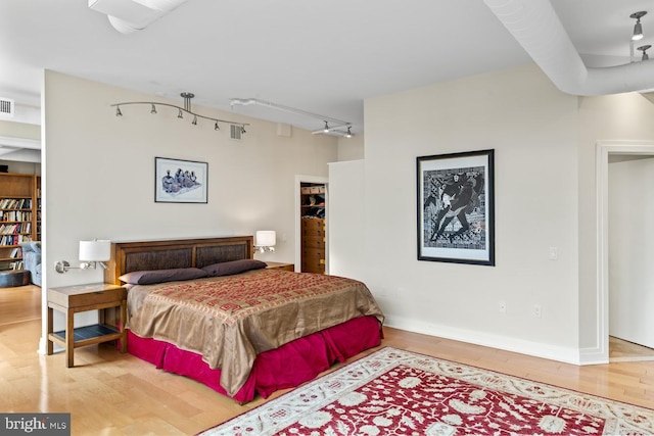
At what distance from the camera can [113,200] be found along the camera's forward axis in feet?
14.9

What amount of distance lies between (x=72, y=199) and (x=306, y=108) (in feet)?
9.84

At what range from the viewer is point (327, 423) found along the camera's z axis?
263 centimetres

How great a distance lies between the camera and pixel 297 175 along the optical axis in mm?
6777

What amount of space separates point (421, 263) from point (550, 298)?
134 cm

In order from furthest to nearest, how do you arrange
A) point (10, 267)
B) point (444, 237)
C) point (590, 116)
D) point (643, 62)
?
1. point (10, 267)
2. point (444, 237)
3. point (590, 116)
4. point (643, 62)

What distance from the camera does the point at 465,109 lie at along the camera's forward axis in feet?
14.3

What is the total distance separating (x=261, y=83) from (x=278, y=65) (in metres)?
0.58

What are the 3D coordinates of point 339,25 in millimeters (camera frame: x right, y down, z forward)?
(97, -1468, 3104)

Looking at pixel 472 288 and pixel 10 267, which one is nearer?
pixel 472 288

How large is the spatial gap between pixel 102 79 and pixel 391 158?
3313mm

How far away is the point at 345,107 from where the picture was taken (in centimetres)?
551

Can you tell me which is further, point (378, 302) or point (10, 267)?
point (10, 267)

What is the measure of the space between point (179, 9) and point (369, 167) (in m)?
2.90

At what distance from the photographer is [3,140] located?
5723 mm

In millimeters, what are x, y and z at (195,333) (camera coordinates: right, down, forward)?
(-1047, 921, 3256)

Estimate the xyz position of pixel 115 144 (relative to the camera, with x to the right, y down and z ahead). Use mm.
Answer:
(-2355, -821, 4559)

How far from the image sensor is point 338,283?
419 centimetres

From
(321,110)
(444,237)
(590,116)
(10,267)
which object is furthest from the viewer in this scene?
(10,267)

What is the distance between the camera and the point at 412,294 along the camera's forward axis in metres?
4.78

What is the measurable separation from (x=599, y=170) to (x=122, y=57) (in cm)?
453

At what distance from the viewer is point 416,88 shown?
4703 millimetres

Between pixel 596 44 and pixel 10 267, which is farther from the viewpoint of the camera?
pixel 10 267
